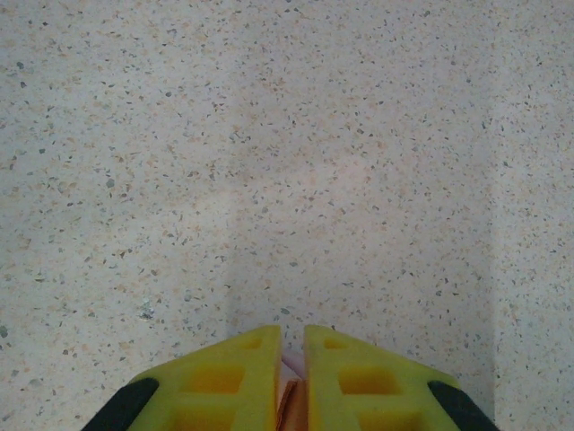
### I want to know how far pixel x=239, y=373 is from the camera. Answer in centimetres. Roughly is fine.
7 centimetres.

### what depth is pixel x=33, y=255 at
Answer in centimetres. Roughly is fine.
17 centimetres.

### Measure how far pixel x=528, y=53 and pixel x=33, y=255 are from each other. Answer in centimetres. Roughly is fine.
37 centimetres.

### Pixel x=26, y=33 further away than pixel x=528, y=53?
No.

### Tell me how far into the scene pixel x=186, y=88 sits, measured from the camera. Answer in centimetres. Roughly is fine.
21 centimetres.

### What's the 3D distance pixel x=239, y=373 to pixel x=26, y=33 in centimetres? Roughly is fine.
23 centimetres.

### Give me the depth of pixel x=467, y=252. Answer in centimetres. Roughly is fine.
23 centimetres.

